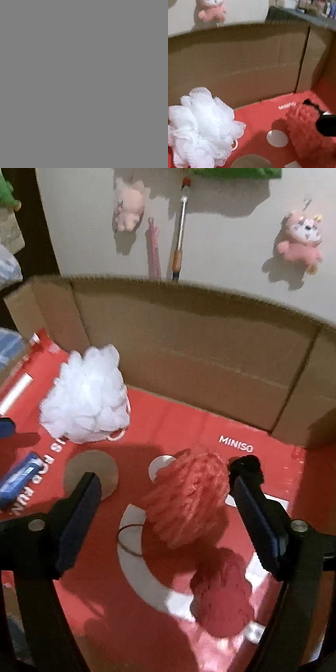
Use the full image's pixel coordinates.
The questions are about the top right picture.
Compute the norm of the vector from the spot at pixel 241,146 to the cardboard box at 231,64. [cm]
~11.0 cm
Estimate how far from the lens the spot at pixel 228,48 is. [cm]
The spot at pixel 228,48 sits about 19.6 cm away.
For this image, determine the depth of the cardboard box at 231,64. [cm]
The cardboard box at 231,64 sits about 21.0 cm away.
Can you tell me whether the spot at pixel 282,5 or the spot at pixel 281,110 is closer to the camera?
The spot at pixel 281,110 sits closer.
